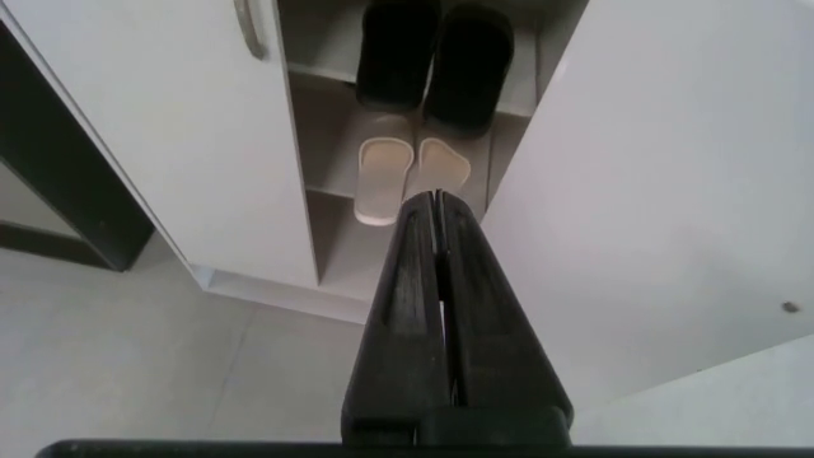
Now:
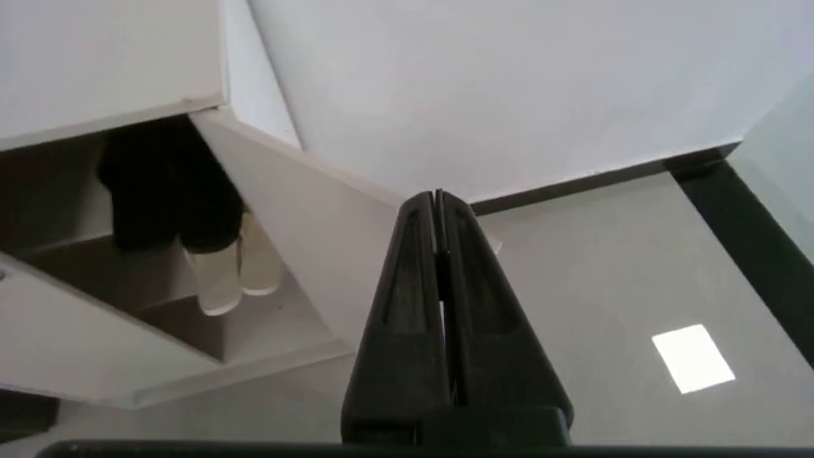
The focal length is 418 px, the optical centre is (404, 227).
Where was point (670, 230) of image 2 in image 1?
out of view
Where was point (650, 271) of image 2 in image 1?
[795, 376]
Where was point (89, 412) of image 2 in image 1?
[172, 270]
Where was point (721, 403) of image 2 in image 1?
out of view
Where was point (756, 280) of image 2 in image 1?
out of view
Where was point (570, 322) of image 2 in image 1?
[686, 390]
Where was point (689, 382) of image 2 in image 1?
out of view
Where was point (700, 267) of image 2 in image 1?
out of view
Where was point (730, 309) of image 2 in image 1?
out of view
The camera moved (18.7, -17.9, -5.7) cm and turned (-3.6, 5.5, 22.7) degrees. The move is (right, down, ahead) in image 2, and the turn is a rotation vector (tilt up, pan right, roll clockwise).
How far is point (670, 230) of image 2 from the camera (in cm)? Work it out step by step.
In image 1: out of view, so can't triangulate
Estimated depth ~ 106.7 cm
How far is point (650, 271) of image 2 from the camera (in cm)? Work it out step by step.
In image 1: (795, 376)
Lens distortion: small
With the camera's turn undone = (795, 376) rotated by (3.6, -5.5, -22.7) degrees = (743, 198)
Shift in x = 743 - 650 = 93 px
Pixels from centre = 743 - 404 = 339 px
Depth = (focal length * move right - pixels from centre * move ahead) / shift = (418 * 18.7 - 339 * (-5.7)) / 93 = (7816.6 - (-1932.3)) / 93 = 9748.9 / 93 = 104.8 cm
